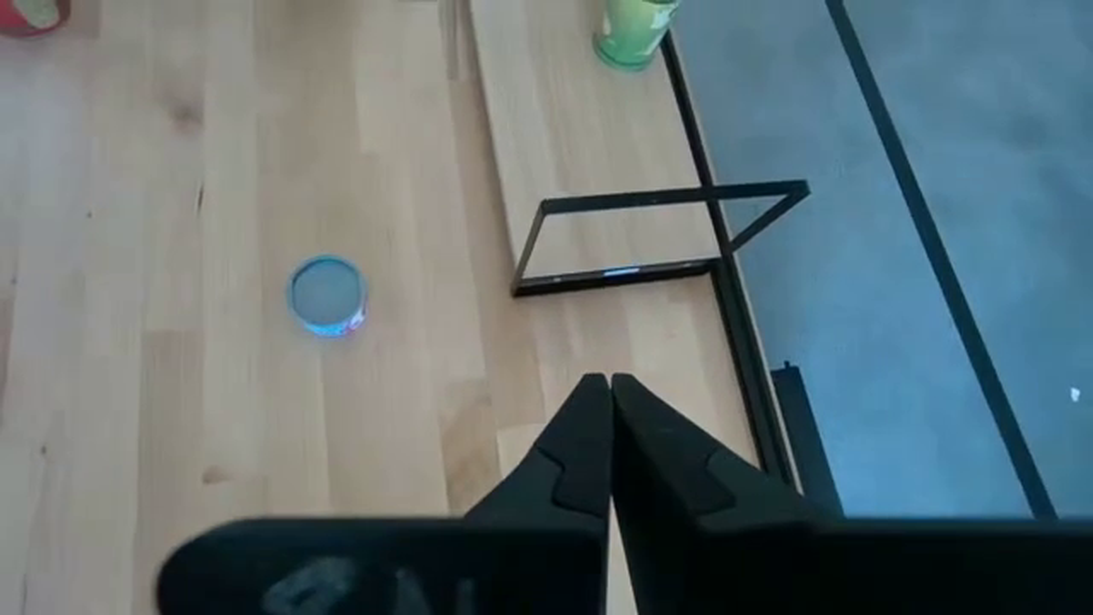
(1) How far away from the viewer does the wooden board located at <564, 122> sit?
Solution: 54.5 cm.
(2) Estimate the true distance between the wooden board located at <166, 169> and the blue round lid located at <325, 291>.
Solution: 20.0 cm.
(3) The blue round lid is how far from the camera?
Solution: 47.7 cm.
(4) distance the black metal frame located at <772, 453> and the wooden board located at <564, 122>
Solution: 37.6 cm.
